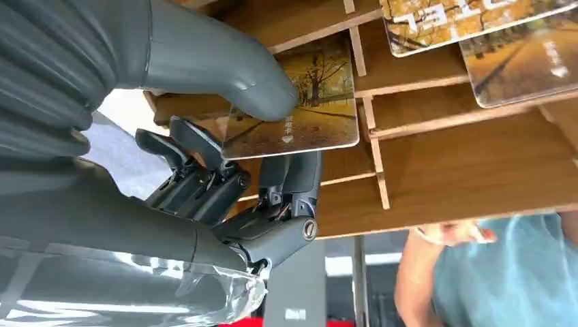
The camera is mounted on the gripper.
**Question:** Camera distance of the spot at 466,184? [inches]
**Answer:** 6.3

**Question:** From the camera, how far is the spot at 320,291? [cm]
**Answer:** 97.4

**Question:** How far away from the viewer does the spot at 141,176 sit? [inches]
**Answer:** 78.2

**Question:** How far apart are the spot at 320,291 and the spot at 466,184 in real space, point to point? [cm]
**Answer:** 90.8

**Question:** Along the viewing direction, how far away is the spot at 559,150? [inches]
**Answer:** 5.8

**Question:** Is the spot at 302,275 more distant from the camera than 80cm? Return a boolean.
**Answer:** True

